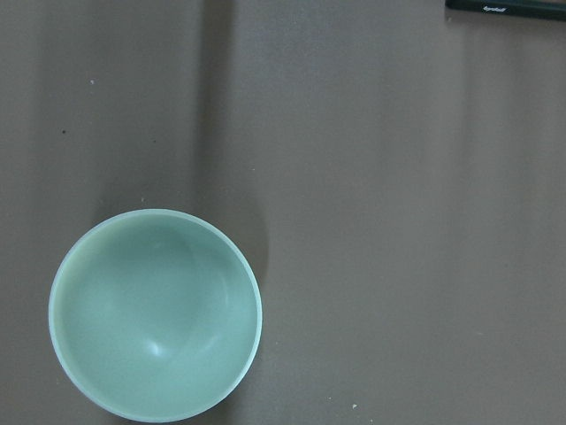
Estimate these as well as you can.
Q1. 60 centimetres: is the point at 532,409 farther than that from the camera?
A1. no

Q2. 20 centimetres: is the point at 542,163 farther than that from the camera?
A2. yes

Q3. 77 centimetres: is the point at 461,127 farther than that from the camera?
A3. no

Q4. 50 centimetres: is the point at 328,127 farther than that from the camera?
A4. no

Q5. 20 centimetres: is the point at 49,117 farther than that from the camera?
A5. yes

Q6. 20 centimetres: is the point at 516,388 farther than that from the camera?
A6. yes

